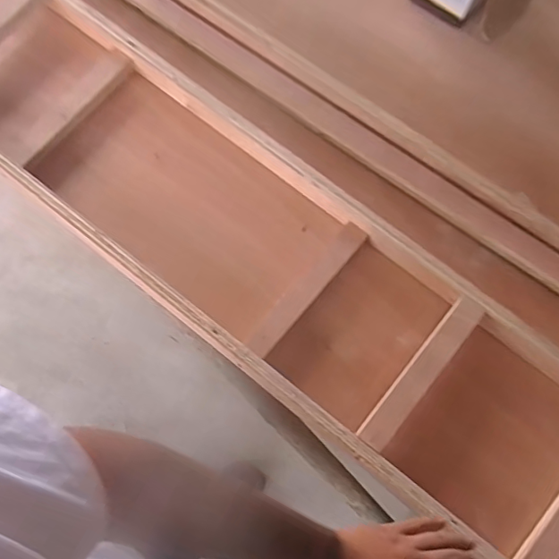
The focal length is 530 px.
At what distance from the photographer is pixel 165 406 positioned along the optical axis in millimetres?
1469

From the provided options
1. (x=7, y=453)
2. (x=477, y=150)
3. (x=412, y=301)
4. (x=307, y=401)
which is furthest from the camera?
(x=477, y=150)

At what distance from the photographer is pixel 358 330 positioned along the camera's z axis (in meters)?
0.689

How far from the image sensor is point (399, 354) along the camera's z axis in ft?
2.208

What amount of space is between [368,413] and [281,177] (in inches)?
13.06

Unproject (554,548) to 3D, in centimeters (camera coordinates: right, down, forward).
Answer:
(31.0, 31.1, 58.2)

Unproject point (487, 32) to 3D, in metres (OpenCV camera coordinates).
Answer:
(0.292, -0.334, 0.909)

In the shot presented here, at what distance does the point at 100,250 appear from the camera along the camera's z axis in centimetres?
66.8

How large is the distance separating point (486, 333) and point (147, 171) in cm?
49.9

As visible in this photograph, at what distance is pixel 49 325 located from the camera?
1.561m

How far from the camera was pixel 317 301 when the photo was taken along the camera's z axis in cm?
69.8

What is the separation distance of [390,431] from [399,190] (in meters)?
0.345

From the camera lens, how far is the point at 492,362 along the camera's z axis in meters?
0.708

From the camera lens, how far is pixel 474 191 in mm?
761

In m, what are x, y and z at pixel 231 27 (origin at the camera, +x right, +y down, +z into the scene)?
(-0.075, -0.328, 0.823)

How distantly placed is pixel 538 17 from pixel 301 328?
597 millimetres

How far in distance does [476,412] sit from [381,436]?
158 millimetres

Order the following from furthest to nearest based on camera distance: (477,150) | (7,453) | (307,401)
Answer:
(477,150), (307,401), (7,453)

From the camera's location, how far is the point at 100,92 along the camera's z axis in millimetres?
785

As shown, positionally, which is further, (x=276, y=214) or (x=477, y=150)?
(x=477, y=150)

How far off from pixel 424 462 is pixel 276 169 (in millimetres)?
428

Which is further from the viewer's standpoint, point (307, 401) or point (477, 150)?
point (477, 150)
